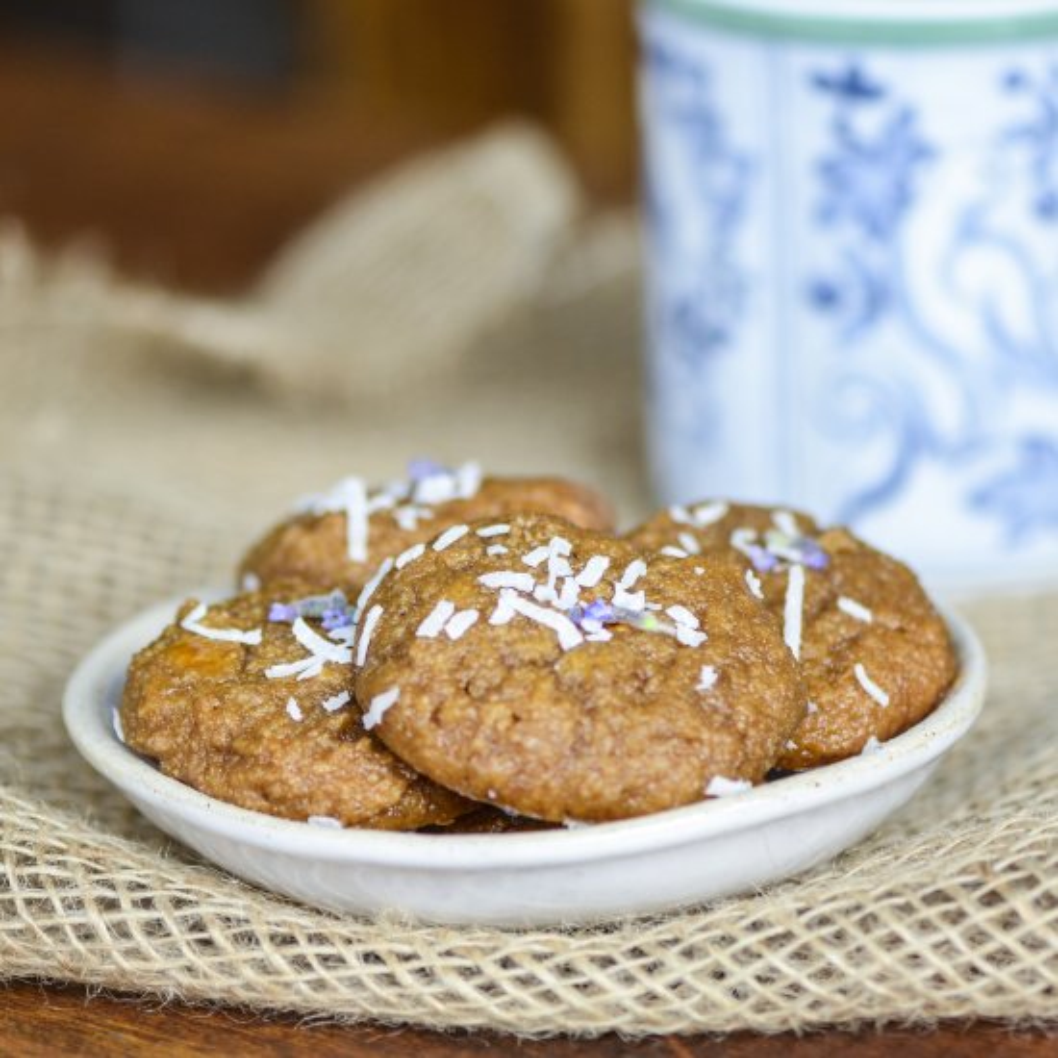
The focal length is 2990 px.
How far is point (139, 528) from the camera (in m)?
0.60
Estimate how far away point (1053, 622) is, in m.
0.58
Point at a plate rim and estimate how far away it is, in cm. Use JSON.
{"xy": [524, 843], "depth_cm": 41.6}
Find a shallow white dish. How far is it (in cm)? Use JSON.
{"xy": [526, 856], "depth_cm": 41.7}
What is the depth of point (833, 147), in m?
0.57
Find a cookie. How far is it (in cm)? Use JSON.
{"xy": [574, 674], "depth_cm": 42.8}
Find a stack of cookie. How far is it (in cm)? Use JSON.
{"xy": [531, 658], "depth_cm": 43.1}
